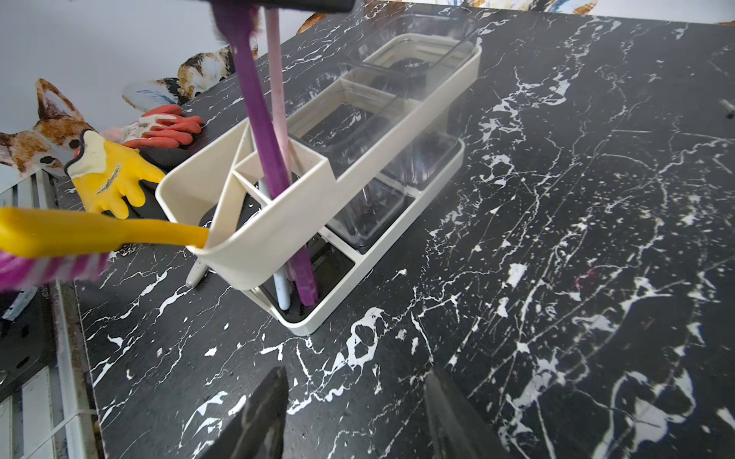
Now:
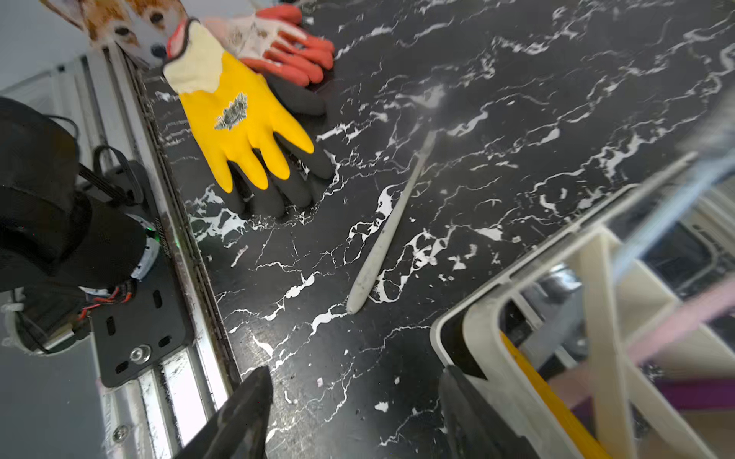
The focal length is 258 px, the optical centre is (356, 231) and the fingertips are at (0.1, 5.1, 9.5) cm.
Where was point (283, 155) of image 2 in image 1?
[142, 191]
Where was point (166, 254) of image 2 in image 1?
[44, 296]
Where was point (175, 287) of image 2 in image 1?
[45, 319]
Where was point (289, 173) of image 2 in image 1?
[145, 200]
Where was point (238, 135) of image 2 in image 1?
[110, 190]
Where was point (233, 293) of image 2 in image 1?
[97, 308]
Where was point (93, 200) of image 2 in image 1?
out of view
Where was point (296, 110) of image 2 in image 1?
[164, 163]
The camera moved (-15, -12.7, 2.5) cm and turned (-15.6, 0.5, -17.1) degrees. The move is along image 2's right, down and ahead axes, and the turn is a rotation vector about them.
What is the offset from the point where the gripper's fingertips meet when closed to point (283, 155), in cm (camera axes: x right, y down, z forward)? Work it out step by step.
Match in image 1: (142, 191)
Lens distortion: small
With the camera's turn undone = (142, 191) rotated by (15.6, -0.5, 17.1) degrees = (147, 41)
Disparity in x = 147 - 283 = -136 px
Pixels from centre = 147 - 356 = -209 px
Depth = (focal length * move right - pixels from centre * move ahead) / disparity = (258 * (-15) - (-209) * 2.5) / (-136) = (-3870 - (-522.5)) / (-136) = -3347.5 / (-136) = 24.6 cm
Right of the camera ~ -6.9 cm
Down from the camera ~ -6.8 cm
Offset = (right, down, depth) - fingertips = (-6.9, -6.8, 24.6) - (0.1, 5.1, 9.5) = (-7.0, -11.9, 15.1) cm
Would the fingertips close on that exact spot? no
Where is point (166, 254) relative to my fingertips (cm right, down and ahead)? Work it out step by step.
Match in image 1: (44, 296)
Lens distortion: small
With the camera's turn undone = (44, 296) rotated by (15.6, -0.5, 17.1) degrees = (38, 129)
Disparity in x = 38 - 166 = -128 px
Pixels from centre = 38 - 356 = -318 px
Depth = (focal length * move right - pixels from centre * move ahead) / disparity = (258 * (-15) - (-318) * 2.5) / (-128) = (-3870 - (-795)) / (-128) = -3075 / (-128) = 24.0 cm
Right of the camera ~ -17.6 cm
Down from the camera ~ 2.0 cm
Offset = (right, down, depth) - fingertips = (-17.6, 2.0, 24.0) - (0.1, 5.1, 9.5) = (-17.7, -3.1, 14.5) cm
Would the fingertips close on that exact spot? no
